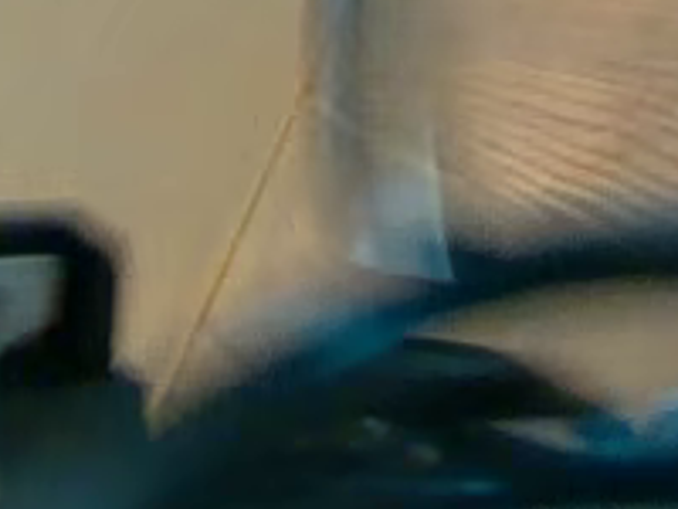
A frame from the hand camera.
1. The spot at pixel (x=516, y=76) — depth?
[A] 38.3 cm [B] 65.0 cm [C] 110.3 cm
[B]
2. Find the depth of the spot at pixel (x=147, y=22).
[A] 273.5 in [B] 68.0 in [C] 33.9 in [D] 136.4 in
[C]
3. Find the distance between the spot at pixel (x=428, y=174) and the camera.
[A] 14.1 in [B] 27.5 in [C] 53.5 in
[B]
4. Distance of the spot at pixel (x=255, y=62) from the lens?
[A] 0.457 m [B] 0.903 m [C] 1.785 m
[B]
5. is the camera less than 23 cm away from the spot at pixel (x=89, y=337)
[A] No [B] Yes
[B]
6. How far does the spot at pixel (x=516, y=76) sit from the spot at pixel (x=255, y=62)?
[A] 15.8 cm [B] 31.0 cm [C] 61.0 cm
[B]
